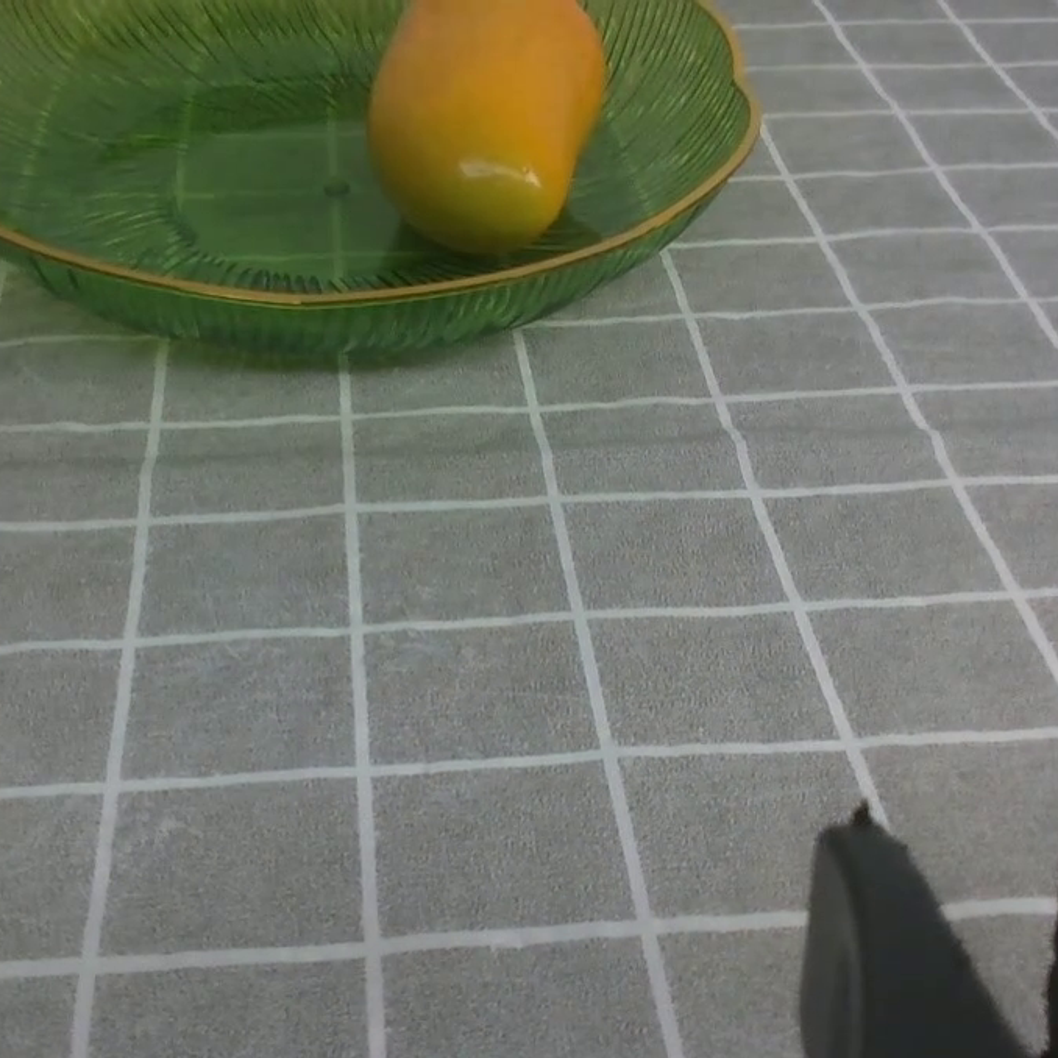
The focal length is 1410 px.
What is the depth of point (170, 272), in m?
0.403
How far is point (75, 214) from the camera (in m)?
0.421
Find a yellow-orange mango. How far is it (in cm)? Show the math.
Position in the image: (487, 83)
Edges: (367, 127), (593, 127)
Size in the image = 593 − 367 = 226 px
Actual size ≈ 6.2 cm
Distance = focal length × actual size ÷ size in the image = 1410 × 6.2 ÷ 226 = 38.7 cm
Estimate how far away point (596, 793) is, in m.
0.266
